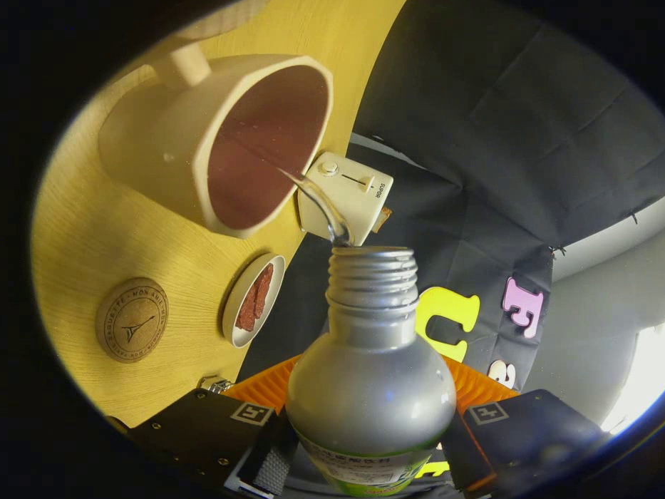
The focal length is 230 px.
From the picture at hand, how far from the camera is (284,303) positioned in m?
0.68

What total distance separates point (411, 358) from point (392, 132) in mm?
1031

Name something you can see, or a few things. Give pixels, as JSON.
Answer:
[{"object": "cup", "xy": [219, 139]}, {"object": "table", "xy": [90, 232]}]

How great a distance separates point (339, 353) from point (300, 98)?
125mm

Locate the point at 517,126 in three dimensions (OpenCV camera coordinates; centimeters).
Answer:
(75.6, -64.0, 62.3)

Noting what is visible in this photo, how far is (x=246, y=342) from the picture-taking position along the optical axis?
15.91 inches

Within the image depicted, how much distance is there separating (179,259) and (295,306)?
0.52 m

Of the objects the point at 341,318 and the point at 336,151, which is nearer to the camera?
the point at 341,318

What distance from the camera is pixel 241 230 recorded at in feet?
0.28

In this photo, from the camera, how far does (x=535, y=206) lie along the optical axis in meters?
0.88

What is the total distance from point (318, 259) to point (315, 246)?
0.165ft

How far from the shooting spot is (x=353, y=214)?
42.4 cm

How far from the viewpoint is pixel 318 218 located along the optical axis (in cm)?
49.0

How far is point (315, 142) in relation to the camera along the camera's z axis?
10.8 centimetres

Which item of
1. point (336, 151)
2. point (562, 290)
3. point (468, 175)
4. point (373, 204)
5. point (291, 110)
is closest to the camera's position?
point (291, 110)

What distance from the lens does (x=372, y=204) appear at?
0.43 m

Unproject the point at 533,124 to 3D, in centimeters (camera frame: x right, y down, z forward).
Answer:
(82.6, -66.1, 57.1)

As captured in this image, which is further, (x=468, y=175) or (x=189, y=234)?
(x=468, y=175)
